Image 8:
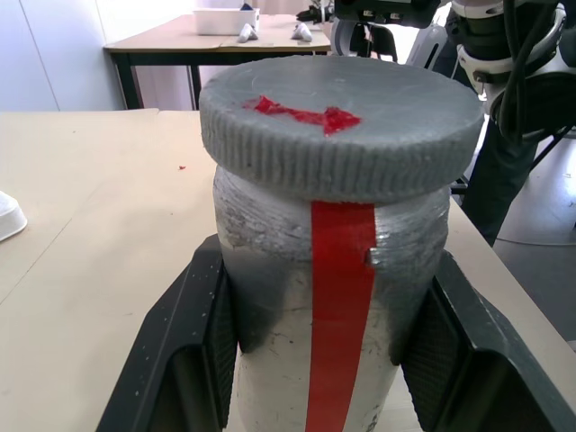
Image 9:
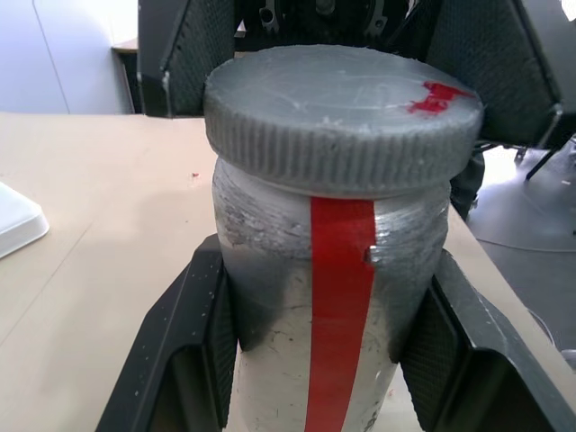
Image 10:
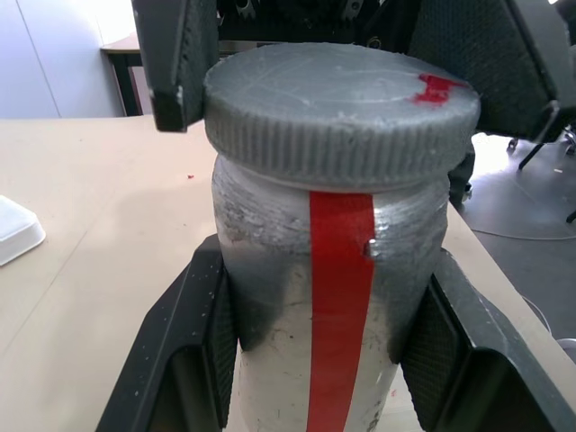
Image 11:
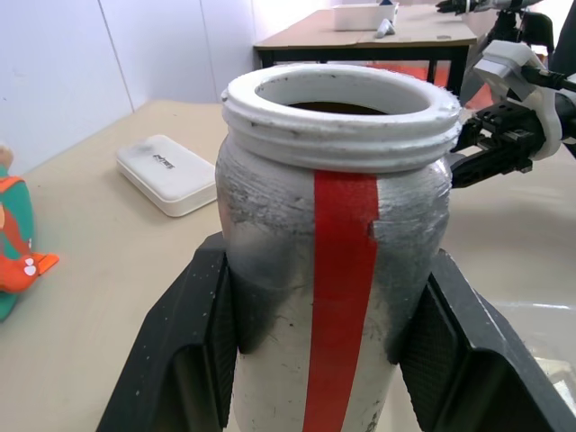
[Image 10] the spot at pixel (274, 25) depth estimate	4.5 inches.
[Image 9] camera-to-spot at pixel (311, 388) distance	2.9 inches.
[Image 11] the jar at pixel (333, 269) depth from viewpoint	2.3 inches.
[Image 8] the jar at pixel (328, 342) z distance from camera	2.5 inches.
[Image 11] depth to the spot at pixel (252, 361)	3.1 inches.
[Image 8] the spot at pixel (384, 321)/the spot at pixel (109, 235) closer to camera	The spot at pixel (384, 321).
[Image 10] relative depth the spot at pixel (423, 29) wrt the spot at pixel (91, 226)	-10.3 inches.
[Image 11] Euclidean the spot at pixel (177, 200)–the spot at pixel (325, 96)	13.2 inches.
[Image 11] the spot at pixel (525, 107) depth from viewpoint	11.3 inches.
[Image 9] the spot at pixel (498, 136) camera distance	2.4 inches.
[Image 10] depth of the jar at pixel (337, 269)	2.2 inches.
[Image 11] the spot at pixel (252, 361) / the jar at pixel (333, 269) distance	1.4 inches.
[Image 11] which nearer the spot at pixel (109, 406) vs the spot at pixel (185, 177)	The spot at pixel (109, 406).
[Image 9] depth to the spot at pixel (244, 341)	3.1 inches.
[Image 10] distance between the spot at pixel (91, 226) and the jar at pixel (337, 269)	13.7 inches.
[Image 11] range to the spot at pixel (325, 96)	2.9 inches.
